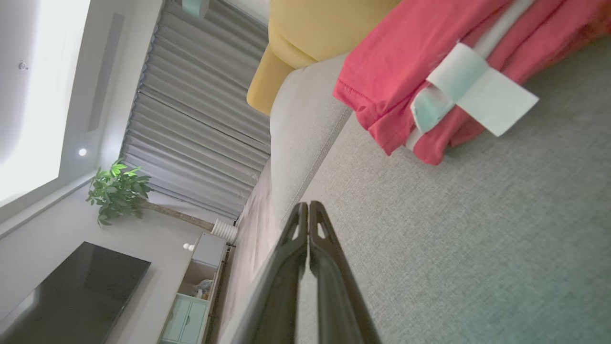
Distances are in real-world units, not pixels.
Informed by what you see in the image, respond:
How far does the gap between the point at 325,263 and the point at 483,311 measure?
0.340ft

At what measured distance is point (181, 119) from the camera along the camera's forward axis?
3.414m

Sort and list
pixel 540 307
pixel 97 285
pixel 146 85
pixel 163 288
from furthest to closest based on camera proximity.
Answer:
pixel 146 85, pixel 163 288, pixel 97 285, pixel 540 307

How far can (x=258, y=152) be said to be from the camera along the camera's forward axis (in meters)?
3.767

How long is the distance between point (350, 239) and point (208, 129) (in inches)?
147.45

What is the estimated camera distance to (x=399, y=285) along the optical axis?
163 mm

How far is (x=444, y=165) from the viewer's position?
170mm

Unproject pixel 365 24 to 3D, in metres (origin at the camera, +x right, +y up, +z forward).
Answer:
(0.138, 0.388, 0.539)

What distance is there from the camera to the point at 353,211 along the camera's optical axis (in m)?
0.244

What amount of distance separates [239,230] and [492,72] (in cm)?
355.1

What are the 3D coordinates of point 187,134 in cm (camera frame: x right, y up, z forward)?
(-176.6, 83.9, 350.9)

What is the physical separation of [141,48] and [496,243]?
4.037 meters

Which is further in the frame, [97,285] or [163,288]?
[163,288]

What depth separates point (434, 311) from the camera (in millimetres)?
138

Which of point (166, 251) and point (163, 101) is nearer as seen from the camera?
point (166, 251)

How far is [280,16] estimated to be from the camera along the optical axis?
0.971m

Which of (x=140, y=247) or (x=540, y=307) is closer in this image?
(x=540, y=307)

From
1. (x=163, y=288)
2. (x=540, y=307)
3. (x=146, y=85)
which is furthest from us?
(x=146, y=85)

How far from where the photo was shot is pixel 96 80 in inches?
107.67

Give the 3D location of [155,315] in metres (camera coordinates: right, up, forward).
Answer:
(-1.465, -1.213, 2.249)

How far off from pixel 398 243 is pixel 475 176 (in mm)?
69

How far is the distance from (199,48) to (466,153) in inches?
149.43

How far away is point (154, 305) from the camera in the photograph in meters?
2.325
